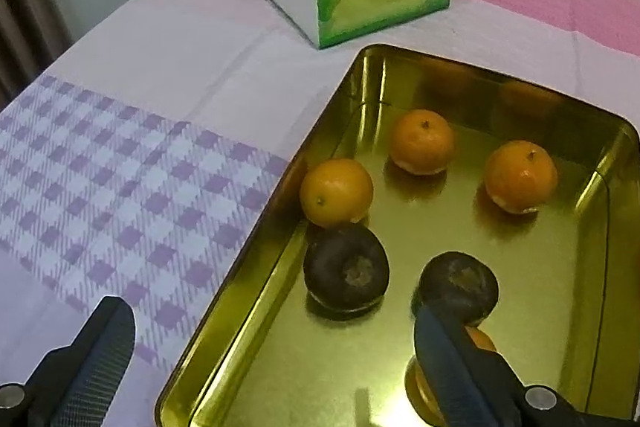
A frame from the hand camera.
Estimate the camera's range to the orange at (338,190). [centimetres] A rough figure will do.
The orange at (338,190) sits about 21 cm away.
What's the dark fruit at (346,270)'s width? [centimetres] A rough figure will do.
My estimate is 4 cm.
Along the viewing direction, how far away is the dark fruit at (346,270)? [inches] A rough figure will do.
Its depth is about 8 in.
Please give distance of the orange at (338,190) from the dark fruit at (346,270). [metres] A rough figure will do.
My estimate is 0.04 m.
